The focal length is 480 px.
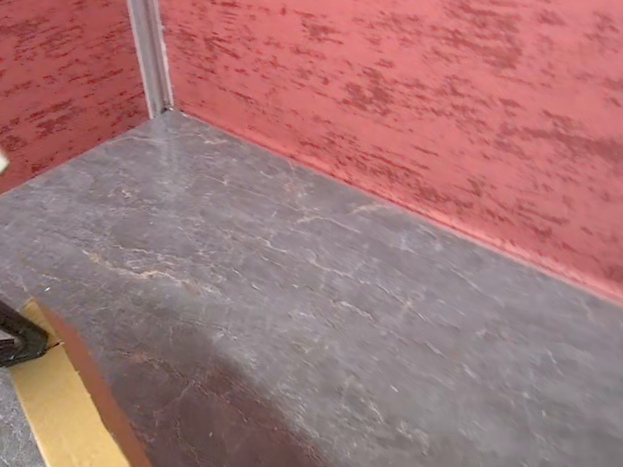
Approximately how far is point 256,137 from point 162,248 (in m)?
0.282

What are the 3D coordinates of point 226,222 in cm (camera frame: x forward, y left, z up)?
(60.2, 11.1, 1.3)

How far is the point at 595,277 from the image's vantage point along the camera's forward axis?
0.543 metres

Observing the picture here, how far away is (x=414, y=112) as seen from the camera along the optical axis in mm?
583

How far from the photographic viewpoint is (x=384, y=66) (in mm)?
579

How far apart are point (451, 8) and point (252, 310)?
0.336 m

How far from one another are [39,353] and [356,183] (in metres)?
0.478

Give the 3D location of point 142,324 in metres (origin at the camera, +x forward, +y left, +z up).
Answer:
(0.471, 0.176, -0.088)

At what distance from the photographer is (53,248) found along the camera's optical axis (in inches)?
21.93

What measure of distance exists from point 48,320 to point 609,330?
0.476 m

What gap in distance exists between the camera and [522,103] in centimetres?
50.6

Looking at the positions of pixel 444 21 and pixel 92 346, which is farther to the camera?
pixel 444 21

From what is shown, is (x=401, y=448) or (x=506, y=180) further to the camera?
(x=506, y=180)

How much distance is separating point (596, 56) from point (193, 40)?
0.550 m

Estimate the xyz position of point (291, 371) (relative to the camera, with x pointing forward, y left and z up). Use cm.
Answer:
(43.9, 2.2, -11.8)

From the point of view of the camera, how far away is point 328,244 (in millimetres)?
574

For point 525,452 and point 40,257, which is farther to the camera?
point 40,257

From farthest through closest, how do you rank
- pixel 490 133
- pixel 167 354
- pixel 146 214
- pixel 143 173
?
pixel 143 173
pixel 146 214
pixel 490 133
pixel 167 354

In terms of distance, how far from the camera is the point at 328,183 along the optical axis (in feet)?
2.191

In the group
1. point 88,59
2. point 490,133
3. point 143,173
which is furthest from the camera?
point 88,59

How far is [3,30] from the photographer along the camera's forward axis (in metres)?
0.631

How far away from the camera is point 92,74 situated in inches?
30.15

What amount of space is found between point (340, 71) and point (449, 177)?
0.581 feet
